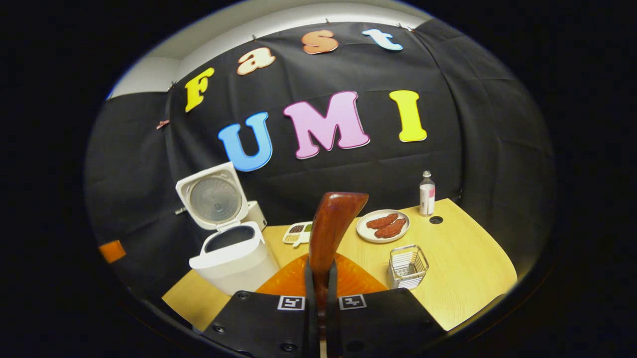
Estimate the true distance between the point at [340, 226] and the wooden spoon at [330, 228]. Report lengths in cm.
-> 0.7 cm
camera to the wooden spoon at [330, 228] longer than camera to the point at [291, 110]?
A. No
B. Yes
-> A. No
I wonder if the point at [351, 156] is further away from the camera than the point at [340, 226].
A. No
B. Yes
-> B. Yes
